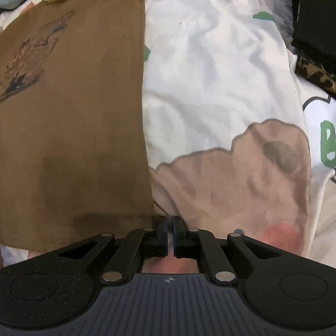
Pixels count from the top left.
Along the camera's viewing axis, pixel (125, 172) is 17.1 centimetres out.
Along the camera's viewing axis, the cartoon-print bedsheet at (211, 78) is 17.3 centimetres out.
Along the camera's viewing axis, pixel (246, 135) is 15.4 centimetres out.
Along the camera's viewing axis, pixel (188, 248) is 9.2 centimetres out.
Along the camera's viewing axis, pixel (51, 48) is 26.3 centimetres out.
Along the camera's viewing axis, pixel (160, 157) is 17.0 centimetres out.
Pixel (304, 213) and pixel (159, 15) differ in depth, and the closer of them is pixel (304, 213).
